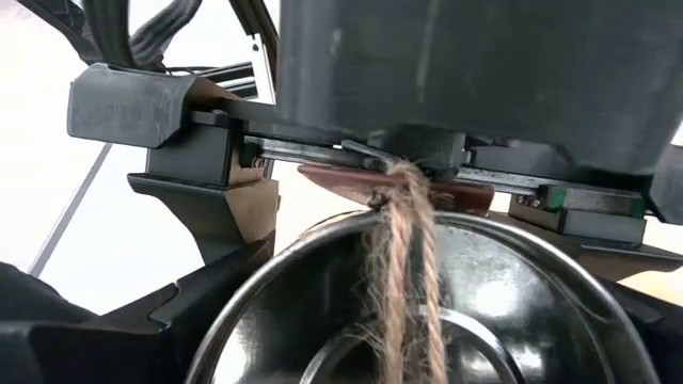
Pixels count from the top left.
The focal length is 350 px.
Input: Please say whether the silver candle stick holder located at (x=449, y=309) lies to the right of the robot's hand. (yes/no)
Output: Yes.
